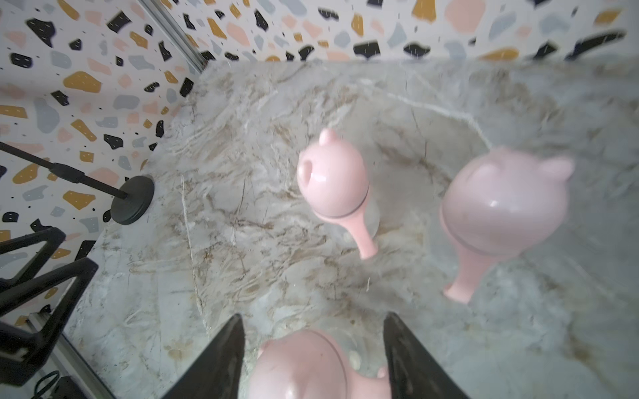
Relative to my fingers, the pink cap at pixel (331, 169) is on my right.
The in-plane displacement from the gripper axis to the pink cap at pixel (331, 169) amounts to 1.2 centimeters right and 2.5 centimeters up.
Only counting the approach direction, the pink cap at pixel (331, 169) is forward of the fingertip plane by 11.3 centimeters.
